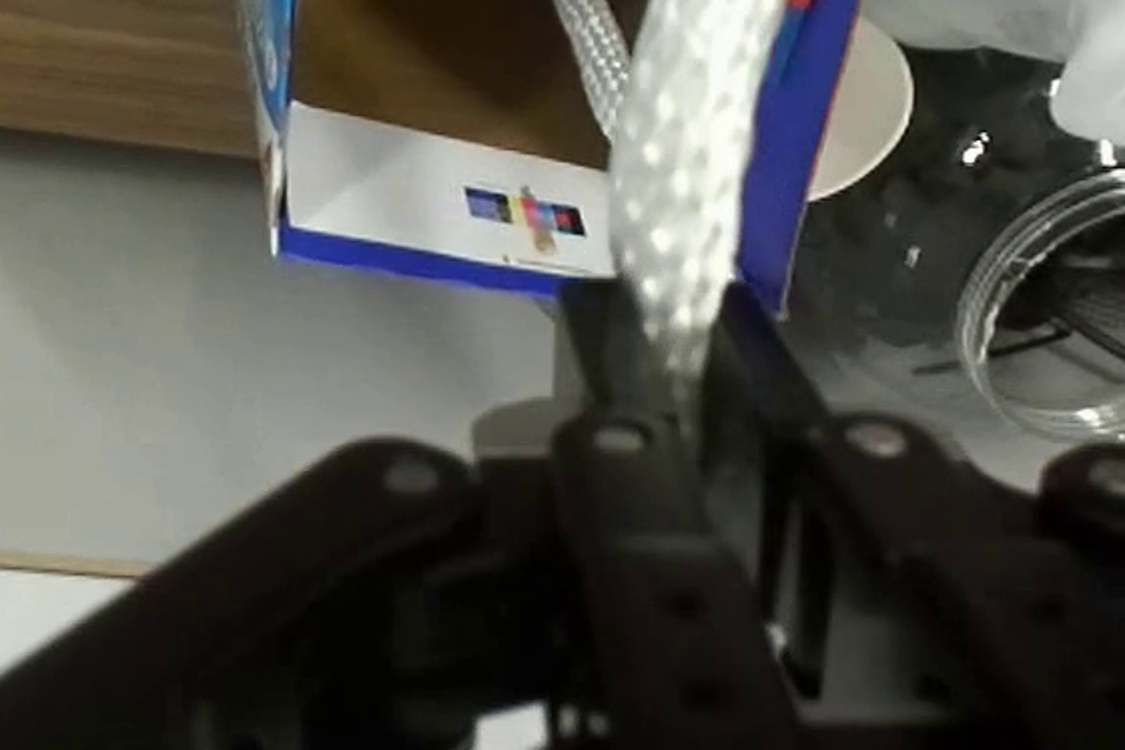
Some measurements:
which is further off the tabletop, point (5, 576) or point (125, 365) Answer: point (5, 576)
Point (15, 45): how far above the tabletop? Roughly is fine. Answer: 0 mm
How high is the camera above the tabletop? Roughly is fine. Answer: 589 mm
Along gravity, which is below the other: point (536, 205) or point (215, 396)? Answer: point (215, 396)
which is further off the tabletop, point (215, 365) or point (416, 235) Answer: point (416, 235)
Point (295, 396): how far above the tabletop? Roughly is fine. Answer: 130 mm
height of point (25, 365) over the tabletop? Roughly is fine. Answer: 130 mm
